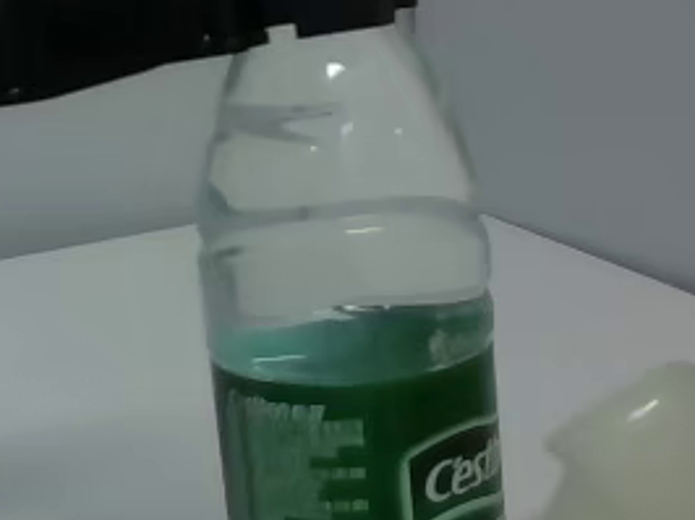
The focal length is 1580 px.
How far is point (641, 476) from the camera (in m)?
0.40
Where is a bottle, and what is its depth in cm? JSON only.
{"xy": [340, 228], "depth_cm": 30.7}
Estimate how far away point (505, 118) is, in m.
0.72
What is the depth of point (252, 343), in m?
0.32
